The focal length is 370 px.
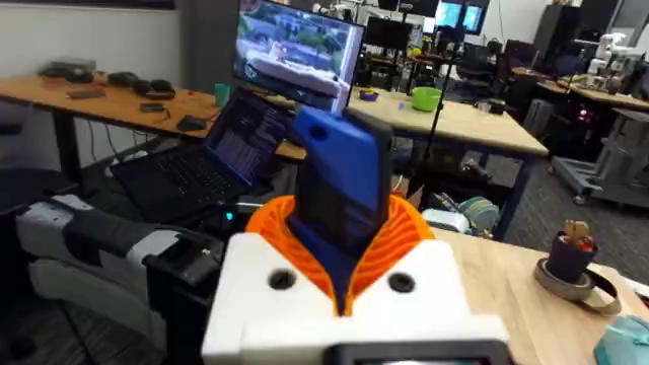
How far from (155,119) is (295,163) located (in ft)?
2.193

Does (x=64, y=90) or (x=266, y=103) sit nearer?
(x=266, y=103)

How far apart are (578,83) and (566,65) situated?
73.3cm

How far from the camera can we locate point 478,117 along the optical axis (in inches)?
109.07

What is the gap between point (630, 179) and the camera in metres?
3.684

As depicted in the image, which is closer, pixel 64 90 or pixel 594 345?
pixel 594 345

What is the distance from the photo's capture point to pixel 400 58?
18.389ft

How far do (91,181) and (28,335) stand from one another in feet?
4.371

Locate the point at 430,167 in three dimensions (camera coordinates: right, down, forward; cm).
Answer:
(74.3, -7.4, 271.4)

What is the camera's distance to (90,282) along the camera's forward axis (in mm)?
411

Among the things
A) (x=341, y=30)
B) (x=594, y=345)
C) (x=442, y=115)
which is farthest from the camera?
(x=442, y=115)

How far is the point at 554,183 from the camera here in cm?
398.2

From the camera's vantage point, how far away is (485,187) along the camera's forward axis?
91.65 inches

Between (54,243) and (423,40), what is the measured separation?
6038mm

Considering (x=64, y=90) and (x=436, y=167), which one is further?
(x=436, y=167)

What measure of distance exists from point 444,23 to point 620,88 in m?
2.527

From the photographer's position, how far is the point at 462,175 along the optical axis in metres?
2.554

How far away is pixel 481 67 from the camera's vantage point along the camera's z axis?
5.944m

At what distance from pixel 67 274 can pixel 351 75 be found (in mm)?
1241

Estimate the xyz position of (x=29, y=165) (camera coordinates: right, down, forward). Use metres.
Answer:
(-1.735, -0.070, 2.153)

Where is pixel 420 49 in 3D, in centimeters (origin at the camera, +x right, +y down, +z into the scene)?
(138.5, -195.1, 561.7)

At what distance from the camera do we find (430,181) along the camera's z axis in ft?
8.181

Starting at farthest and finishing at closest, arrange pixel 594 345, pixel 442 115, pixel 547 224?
pixel 547 224
pixel 442 115
pixel 594 345
